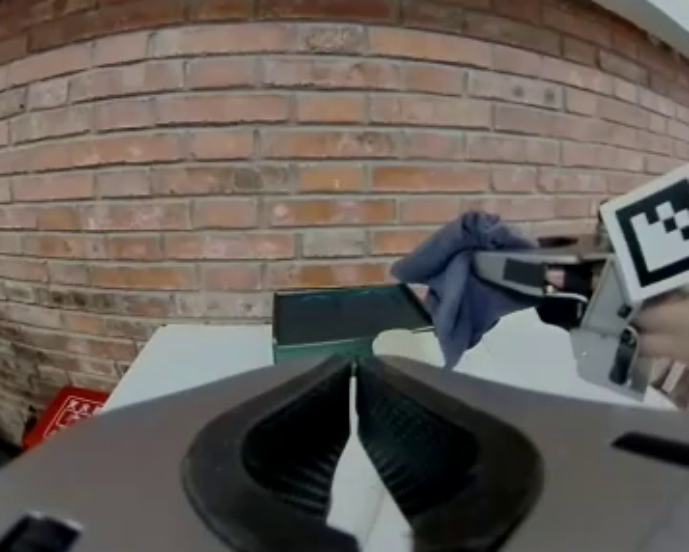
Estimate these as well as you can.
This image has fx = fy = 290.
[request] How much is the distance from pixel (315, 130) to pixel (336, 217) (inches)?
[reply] 6.0
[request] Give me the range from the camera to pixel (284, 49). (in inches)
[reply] 14.6
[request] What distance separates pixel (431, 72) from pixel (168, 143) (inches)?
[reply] 18.5
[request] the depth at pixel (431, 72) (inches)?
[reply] 16.0
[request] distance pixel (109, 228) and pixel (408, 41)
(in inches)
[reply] 25.3
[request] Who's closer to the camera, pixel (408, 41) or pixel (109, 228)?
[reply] pixel (408, 41)
